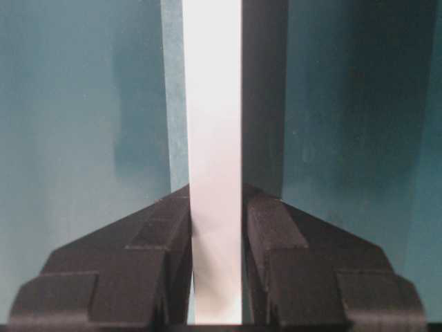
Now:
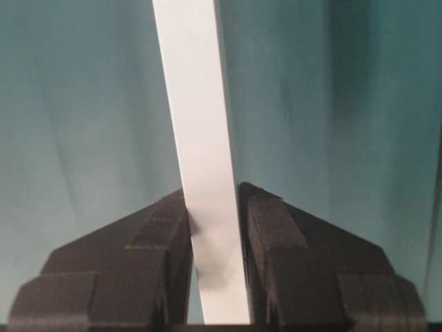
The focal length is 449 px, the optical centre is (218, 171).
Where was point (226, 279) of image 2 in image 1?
moved
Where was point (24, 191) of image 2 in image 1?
out of view
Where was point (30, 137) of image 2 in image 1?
out of view
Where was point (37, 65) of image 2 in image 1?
out of view
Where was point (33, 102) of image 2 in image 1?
out of view
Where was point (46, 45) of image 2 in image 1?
out of view
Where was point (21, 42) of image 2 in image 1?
out of view
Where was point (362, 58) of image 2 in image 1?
out of view
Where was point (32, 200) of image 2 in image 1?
out of view
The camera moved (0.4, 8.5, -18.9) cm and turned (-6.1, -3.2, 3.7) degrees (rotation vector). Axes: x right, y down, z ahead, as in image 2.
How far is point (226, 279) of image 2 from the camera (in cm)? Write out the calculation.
Same point in image 1: it moved, so can't triangulate
Depth ~ 13.5 cm
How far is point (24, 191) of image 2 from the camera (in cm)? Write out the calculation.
Same point in image 1: out of view, so can't triangulate
Depth ~ 41.8 cm
